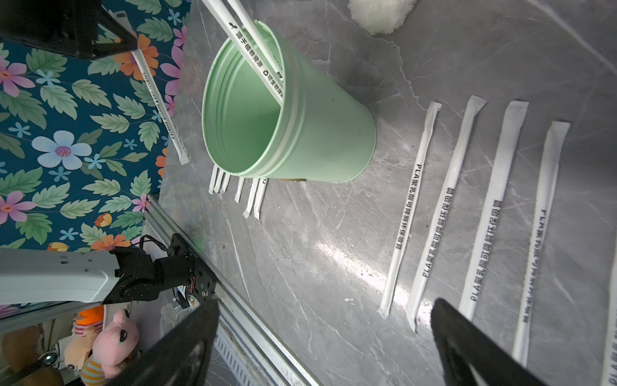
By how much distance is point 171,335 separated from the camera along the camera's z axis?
0.248 ft

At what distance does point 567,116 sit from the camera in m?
0.17

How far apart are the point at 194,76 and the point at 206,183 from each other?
253 millimetres

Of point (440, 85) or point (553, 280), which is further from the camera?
point (440, 85)

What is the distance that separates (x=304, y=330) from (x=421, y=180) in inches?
10.06

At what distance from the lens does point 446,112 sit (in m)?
0.22

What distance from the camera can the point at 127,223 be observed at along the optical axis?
66.9 centimetres

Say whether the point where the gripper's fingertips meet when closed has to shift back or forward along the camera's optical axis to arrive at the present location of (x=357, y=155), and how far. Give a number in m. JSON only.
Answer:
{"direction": "forward", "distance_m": 0.143}

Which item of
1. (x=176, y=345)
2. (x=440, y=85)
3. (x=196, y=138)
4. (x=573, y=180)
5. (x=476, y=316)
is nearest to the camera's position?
(x=176, y=345)

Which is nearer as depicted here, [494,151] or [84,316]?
[494,151]

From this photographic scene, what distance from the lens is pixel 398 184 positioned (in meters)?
0.25

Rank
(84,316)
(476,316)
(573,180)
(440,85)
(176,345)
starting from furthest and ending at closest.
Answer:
(84,316) → (440,85) → (476,316) → (573,180) → (176,345)

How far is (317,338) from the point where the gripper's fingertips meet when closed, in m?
0.26

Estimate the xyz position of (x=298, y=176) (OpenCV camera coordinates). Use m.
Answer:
(-0.017, -0.010, 0.198)

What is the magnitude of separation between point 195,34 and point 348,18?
17.18 inches

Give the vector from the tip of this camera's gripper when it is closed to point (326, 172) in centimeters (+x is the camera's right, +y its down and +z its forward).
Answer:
(0.9, -6.6, 12.8)

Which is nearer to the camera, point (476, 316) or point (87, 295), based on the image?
point (476, 316)

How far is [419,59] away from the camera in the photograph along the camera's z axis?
0.779 ft

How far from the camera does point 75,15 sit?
21.6cm

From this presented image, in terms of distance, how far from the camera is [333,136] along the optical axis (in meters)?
0.19

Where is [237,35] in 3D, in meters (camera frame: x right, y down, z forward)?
(-0.057, -0.100, 0.152)

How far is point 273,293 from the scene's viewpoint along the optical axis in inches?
13.99

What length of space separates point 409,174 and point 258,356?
37.1 centimetres

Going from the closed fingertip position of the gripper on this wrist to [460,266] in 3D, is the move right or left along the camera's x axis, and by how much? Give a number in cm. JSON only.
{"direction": "right", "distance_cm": 13.9}

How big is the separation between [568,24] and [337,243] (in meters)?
0.28

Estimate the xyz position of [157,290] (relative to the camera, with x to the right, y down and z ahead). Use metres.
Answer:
(-0.318, 0.190, 0.427)

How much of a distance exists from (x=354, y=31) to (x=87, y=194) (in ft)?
2.49
